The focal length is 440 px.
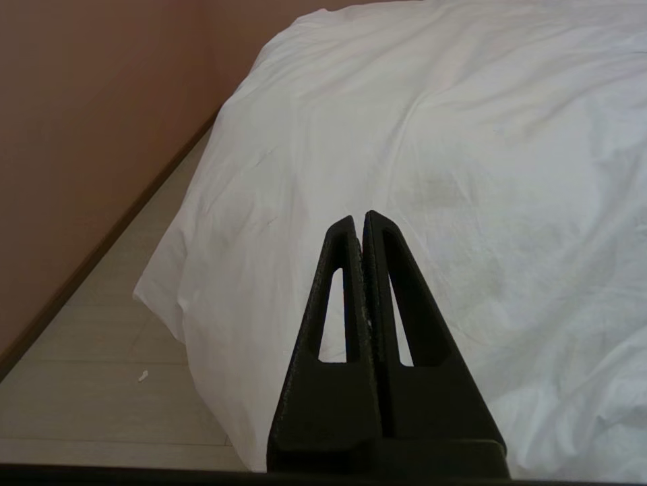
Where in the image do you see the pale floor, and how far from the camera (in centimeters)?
(91, 399), 97.4 centimeters

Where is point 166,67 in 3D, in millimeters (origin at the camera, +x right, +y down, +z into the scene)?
(-679, -757, 1897)

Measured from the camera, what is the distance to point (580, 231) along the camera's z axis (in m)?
0.38

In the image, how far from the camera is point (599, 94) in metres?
0.50

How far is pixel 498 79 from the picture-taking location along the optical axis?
0.57 metres

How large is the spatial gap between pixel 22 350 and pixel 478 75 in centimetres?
122.2

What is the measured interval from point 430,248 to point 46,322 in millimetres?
1197

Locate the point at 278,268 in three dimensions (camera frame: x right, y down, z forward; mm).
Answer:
(-41, 23, 405)

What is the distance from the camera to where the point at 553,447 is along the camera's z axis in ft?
1.21

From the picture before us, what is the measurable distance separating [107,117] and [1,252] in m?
0.62

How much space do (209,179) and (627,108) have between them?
0.46 metres

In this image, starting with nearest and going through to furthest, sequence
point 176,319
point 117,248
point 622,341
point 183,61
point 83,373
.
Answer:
point 622,341 < point 176,319 < point 83,373 < point 117,248 < point 183,61

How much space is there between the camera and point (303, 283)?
0.38 metres

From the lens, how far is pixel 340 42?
2.446ft

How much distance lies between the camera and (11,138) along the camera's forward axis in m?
1.10

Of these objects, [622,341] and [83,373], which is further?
[83,373]

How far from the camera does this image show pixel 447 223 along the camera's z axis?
0.40 meters

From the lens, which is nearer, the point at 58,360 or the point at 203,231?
the point at 203,231
